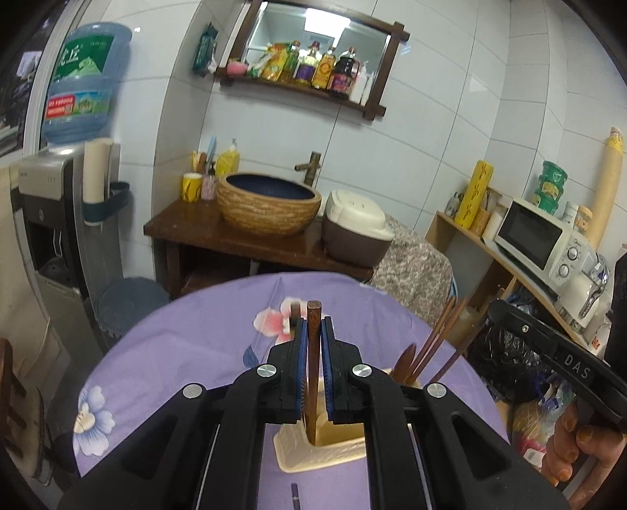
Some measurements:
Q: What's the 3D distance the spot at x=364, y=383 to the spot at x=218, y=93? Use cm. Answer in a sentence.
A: I'd say 118.2 centimeters.
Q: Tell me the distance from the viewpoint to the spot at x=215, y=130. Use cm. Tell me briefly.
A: Around 90.8 centimeters.
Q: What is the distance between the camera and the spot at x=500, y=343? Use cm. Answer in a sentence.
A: It's 62.3 centimeters away.
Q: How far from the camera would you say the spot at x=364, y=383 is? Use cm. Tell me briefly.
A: 7.2 centimeters from the camera.
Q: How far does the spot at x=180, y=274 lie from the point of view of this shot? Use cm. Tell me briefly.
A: Estimated at 78.0 centimeters.
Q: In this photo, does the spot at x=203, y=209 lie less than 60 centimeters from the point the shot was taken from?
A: no
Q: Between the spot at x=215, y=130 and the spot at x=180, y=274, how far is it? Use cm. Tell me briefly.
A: 65.7 centimeters
